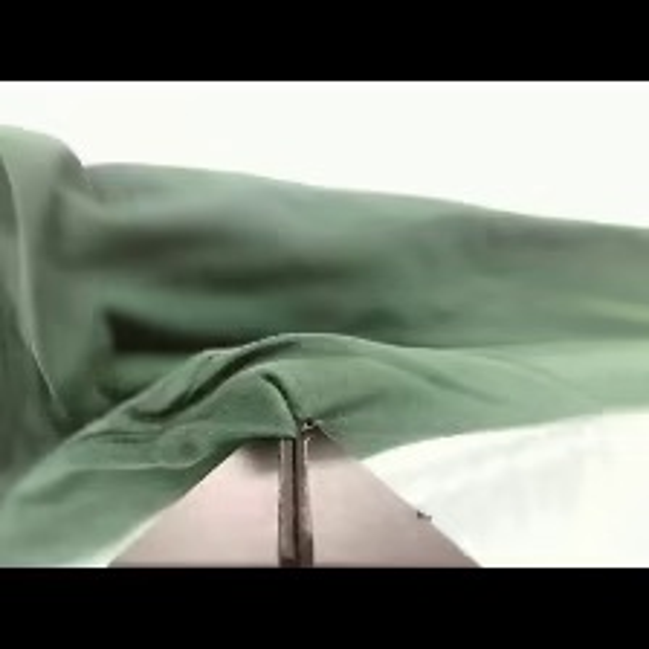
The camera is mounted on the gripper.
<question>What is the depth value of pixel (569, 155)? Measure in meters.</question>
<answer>About 0.538 m.</answer>
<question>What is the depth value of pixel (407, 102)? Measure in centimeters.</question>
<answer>About 45.2 cm.</answer>
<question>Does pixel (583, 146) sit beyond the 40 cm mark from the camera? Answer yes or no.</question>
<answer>Yes.</answer>
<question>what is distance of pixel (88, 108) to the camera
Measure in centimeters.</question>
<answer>It's about 33.7 cm away.</answer>
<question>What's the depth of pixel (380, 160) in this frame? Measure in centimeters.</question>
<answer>About 43.6 cm from the camera.</answer>
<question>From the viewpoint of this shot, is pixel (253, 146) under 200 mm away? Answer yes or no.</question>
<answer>No.</answer>
